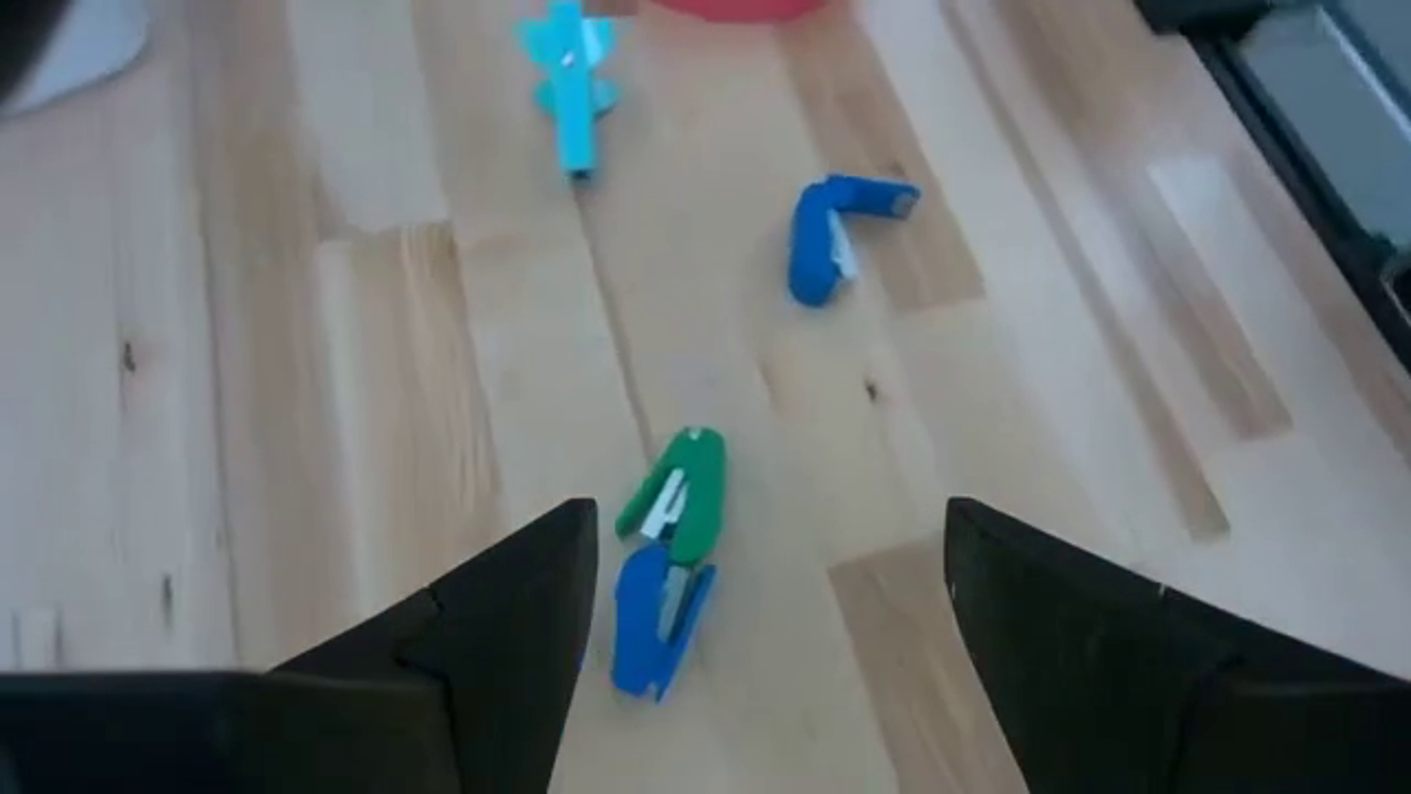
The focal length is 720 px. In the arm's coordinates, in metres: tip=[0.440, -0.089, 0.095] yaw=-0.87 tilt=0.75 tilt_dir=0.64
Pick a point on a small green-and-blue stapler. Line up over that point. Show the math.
Small green-and-blue stapler: at (669, 559)
Going straight down, the gripper lands at: (724, 612)
Error right in the picture ≈ -0.017 m
Error up in the picture ≈ 0.012 m
Picture right, in the arm's axes = (cos(yaw), sin(yaw)) = (cos(-0.87), sin(-0.87)) = (0.645, -0.764)
Picture up, in the arm's axes = (-sin(yaw), cos(yaw)) = (0.764, 0.645)
Move = error right × picture right + error up × picture up = -0.017 × (0.645, -0.764) + 0.012 × (0.764, 0.645) = (-0.002, 0.021) m
Target = tip + move = (0.440, -0.089) + (-0.002, 0.021) = (0.438, -0.068) m
Distance to move = √((-0.002)² + 0.021²) = 0.021 m
Lined up before moving (within 0.02 m)? 0.021 ≥ 0.02, so no
